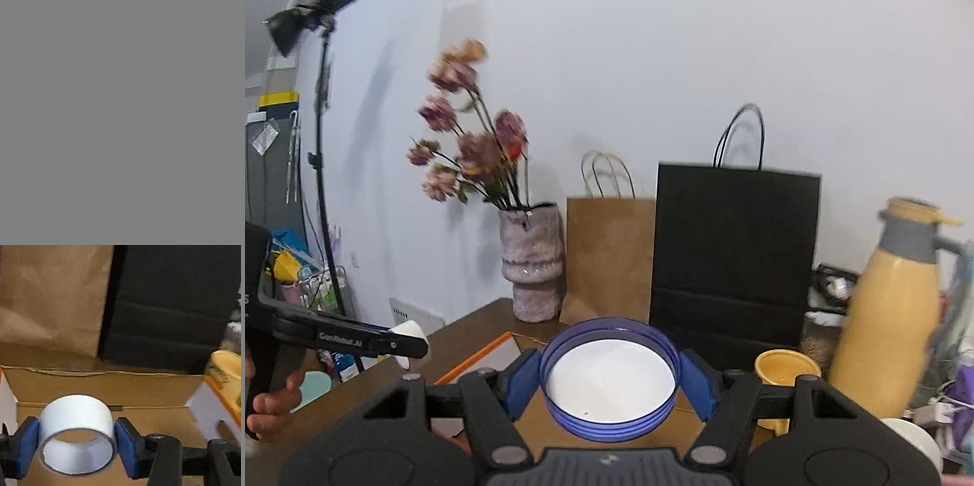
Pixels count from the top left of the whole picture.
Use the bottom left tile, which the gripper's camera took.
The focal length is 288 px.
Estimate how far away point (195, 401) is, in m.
0.443
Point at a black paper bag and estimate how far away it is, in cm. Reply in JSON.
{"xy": [176, 289], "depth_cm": 49.6}
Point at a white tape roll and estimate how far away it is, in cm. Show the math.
Position in the image: (76, 416)
Edges: (39, 435), (114, 435)
Apparent size = 114 − 39 = 75 px
True size ≈ 3.7 cm
Depth = focal length × true size / apparent size = 288 × 3.7 / 75 = 14.2 cm
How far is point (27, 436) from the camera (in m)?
0.122
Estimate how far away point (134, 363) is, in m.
0.568
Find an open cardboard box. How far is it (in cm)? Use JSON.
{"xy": [199, 405], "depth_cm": 43.3}
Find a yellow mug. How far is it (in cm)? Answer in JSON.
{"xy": [233, 378], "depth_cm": 45.6}
